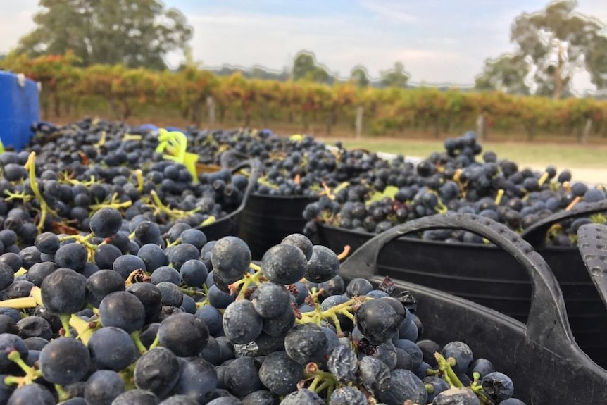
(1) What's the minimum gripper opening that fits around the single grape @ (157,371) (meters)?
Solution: 0.014 m.
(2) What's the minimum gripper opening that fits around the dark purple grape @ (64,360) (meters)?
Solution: 0.015 m.
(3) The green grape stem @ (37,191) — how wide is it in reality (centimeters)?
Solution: 0.3 cm.
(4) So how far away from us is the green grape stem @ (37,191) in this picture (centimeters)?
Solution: 41.5 cm.
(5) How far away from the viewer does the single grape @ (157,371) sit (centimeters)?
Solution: 22.6 cm.
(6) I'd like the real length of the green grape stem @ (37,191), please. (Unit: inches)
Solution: 1.7 in.
